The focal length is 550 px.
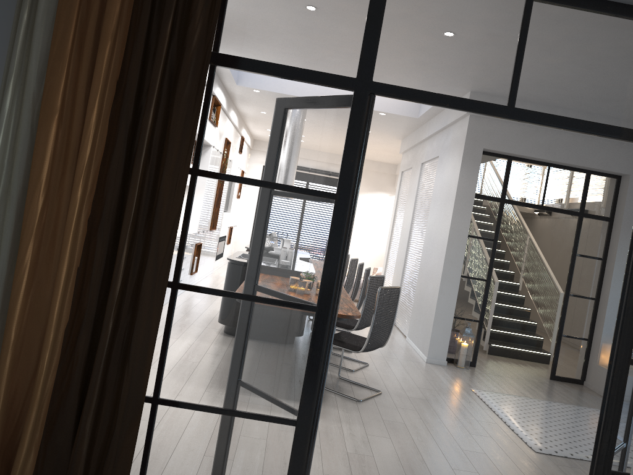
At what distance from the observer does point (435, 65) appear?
2473mm

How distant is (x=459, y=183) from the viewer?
22.0ft

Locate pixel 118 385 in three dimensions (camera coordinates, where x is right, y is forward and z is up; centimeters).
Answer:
(-75, 209, -62)

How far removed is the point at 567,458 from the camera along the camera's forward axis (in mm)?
4258

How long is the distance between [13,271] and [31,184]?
0.36m

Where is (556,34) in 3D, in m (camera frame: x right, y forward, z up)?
(1.09, 2.49, 0.86)

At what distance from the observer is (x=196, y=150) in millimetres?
2435

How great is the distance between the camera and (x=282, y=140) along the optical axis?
245 centimetres

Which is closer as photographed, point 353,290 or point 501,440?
point 501,440

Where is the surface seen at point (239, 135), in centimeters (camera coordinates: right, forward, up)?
(-34, 245, 39)

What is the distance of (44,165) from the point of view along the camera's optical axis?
82.4 inches

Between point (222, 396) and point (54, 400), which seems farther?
point (222, 396)

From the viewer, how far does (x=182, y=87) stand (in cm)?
207

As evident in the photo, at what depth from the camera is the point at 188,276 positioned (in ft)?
8.02

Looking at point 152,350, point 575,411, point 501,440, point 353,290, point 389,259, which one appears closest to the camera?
point 152,350

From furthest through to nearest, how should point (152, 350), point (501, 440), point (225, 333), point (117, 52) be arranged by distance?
point (501, 440) → point (225, 333) → point (117, 52) → point (152, 350)

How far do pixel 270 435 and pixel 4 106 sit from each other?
1.75 m

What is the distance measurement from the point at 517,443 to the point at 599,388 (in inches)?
114

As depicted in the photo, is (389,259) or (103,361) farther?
(389,259)

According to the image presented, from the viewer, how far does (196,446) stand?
8.07 feet

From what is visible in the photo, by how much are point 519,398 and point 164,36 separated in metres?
5.18

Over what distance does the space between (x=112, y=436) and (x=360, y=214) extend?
13.2 meters

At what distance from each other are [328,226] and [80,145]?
108 cm
